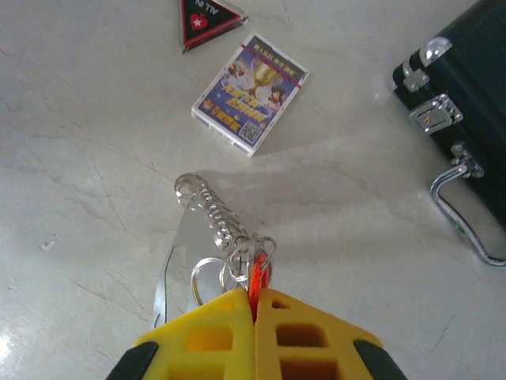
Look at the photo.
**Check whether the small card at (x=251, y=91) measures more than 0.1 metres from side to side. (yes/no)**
No.

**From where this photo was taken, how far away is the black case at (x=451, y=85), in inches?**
Roughly 9.4 inches.

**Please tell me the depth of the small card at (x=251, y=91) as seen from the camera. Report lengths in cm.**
Depth: 24.9 centimetres.

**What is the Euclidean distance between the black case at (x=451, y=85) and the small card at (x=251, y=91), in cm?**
They're about 15.4 centimetres apart.

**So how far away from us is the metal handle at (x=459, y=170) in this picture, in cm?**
It's roughly 26.7 centimetres from the lens.

